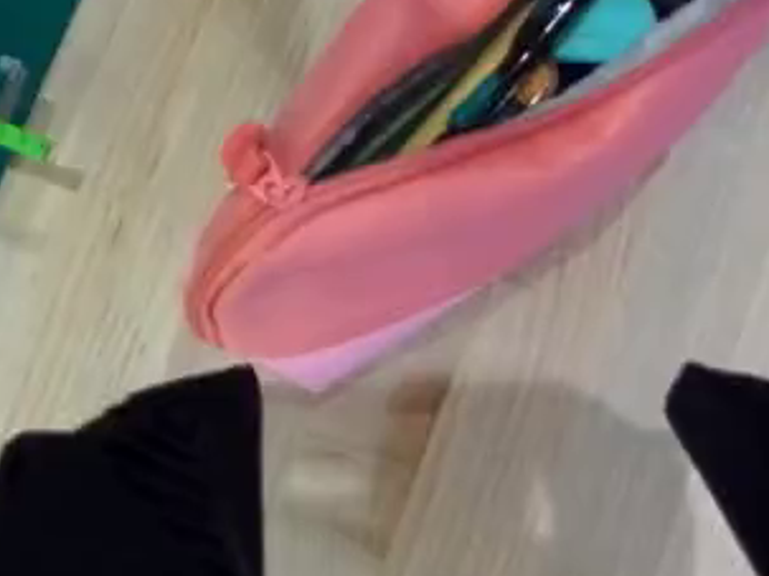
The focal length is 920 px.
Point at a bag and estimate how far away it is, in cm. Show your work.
Pixel: (346, 249)
Edge pixels: (359, 7), (586, 218)
Size in the image = √((586 - 359)² + (218 - 7)²) = 310 px
Real size ≈ 9.9 cm
Depth = focal length × real size / size in the image = 920 × 9.9 / 310 = 29.4 cm
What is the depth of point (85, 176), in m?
0.380
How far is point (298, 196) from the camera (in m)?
0.273
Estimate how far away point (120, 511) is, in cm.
11.9
